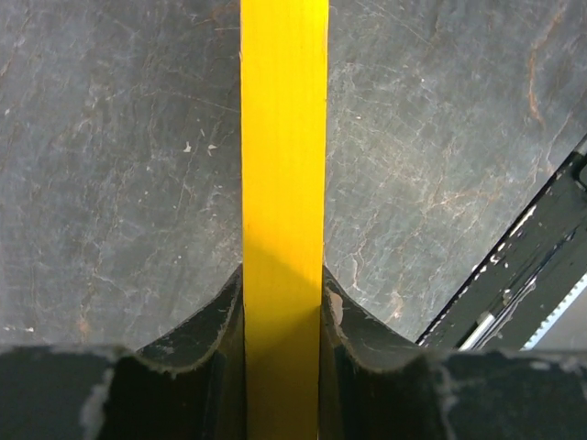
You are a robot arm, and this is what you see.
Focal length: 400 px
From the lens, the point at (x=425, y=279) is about 472 millimeters away.
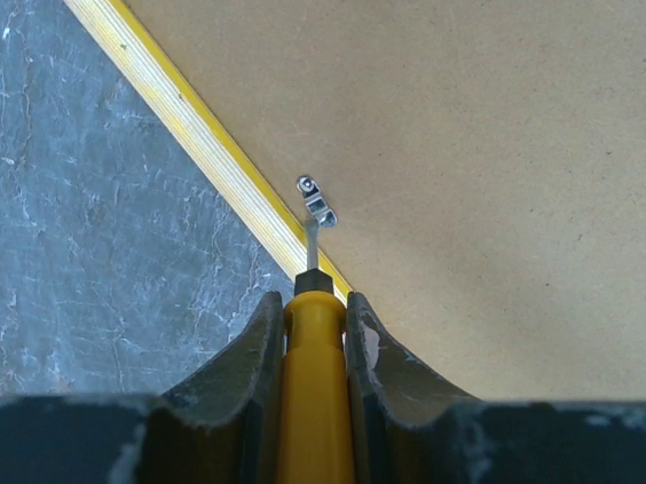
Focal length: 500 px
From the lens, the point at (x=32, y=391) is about 311 millimeters away.
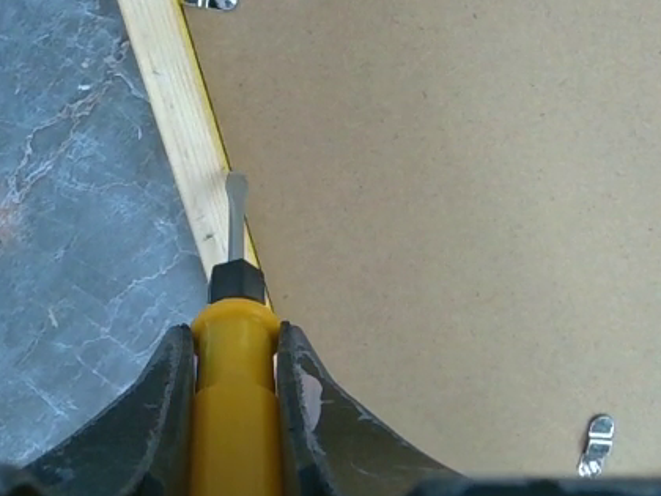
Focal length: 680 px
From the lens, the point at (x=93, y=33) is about 200 millimeters away.
